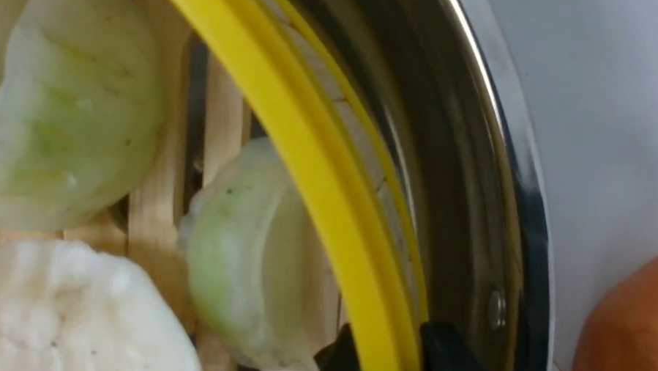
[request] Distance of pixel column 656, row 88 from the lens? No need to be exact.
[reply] Approximately 19 centimetres.
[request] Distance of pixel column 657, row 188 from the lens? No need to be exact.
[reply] Approximately 19 centimetres.
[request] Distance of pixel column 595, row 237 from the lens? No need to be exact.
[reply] Approximately 20 centimetres.
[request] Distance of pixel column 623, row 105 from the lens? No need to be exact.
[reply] Approximately 20 centimetres.
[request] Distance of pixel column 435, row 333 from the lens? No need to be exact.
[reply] Approximately 11 centimetres.
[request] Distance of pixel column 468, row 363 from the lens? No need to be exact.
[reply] Approximately 10 centimetres.
